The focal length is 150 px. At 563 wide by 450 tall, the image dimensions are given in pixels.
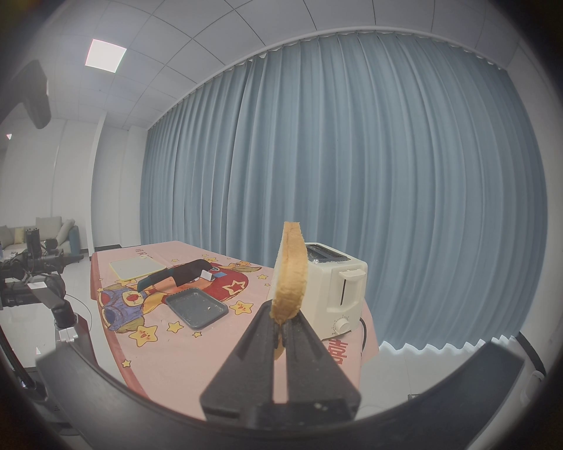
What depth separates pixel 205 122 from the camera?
5.023 feet

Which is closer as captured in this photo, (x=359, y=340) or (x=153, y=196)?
(x=359, y=340)

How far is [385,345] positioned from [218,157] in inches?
89.09

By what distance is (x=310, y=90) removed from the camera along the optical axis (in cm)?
100.1

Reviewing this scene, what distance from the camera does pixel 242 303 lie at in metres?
0.372

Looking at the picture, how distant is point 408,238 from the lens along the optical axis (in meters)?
0.789

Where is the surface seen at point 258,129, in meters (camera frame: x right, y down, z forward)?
(-0.200, -0.834, 1.193)

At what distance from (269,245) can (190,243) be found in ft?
3.835

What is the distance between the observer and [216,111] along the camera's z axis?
56.87 inches

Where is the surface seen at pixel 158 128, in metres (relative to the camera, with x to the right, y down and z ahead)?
(-2.472, -1.934, 2.210)

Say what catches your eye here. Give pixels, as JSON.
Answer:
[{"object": "bread", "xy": [290, 272]}]

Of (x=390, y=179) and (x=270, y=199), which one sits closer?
(x=390, y=179)

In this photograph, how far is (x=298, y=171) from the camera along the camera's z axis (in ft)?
3.494

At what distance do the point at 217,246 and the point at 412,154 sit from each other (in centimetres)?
178.3

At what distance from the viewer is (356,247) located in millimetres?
942

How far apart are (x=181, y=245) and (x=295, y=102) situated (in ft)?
4.475

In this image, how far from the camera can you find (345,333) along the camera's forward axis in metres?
0.269

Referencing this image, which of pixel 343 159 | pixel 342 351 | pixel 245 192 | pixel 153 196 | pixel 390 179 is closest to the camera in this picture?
pixel 342 351
